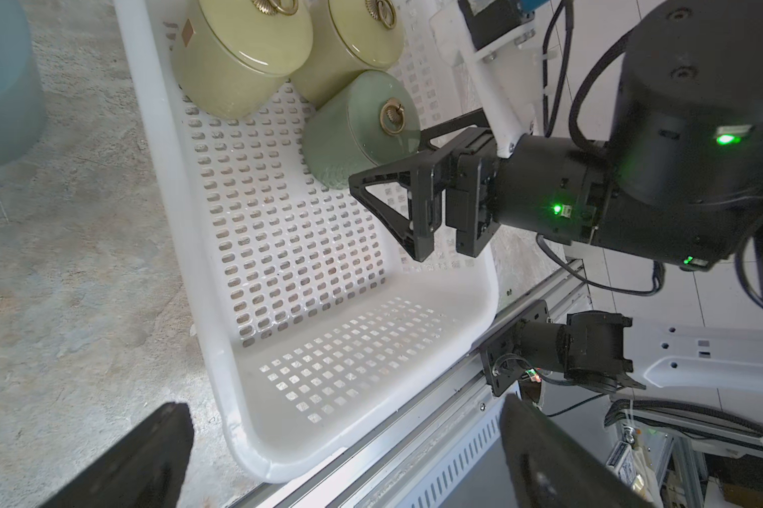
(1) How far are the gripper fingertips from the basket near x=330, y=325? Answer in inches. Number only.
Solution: 8
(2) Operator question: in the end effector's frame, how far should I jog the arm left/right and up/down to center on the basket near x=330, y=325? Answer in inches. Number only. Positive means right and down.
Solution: (-1, 5)
